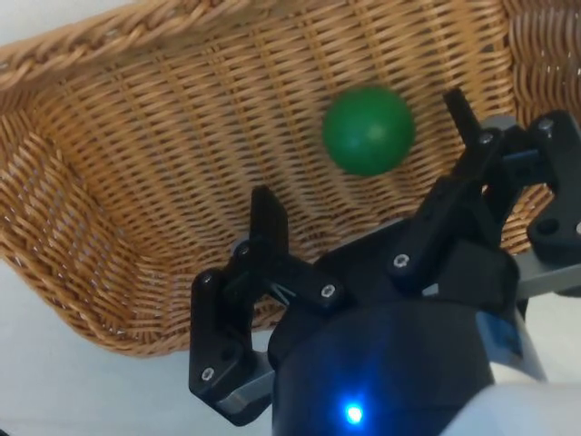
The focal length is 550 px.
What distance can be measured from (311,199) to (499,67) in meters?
0.121

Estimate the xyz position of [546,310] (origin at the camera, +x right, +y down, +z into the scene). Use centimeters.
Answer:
(18.6, 6.0, 40.7)

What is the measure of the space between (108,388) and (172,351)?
7.29 inches

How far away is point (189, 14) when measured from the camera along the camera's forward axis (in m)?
0.206

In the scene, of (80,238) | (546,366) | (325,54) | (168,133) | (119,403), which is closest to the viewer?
(325,54)

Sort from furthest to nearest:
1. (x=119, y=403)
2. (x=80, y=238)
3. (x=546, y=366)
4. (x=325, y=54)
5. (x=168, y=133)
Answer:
(x=119, y=403)
(x=546, y=366)
(x=80, y=238)
(x=168, y=133)
(x=325, y=54)

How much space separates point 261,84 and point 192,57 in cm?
3.6

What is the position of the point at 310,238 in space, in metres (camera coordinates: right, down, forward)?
(0.011, 0.006, 0.337)

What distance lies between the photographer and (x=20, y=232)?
28.1 centimetres

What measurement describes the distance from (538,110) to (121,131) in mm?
212

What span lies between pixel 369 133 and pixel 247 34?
74 mm

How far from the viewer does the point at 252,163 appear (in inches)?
12.11

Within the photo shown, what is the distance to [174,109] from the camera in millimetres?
285

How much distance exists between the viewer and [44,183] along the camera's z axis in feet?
0.969

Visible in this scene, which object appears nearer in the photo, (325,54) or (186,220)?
(325,54)

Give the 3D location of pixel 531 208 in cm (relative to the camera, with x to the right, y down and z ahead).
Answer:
(12.9, -1.0, 30.0)

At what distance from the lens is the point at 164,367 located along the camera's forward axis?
0.462 m

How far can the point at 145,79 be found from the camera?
0.275 meters

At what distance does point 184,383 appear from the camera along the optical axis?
18.82 inches

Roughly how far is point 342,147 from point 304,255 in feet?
0.286

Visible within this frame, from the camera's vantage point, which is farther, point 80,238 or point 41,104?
point 80,238

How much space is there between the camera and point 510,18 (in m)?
0.254
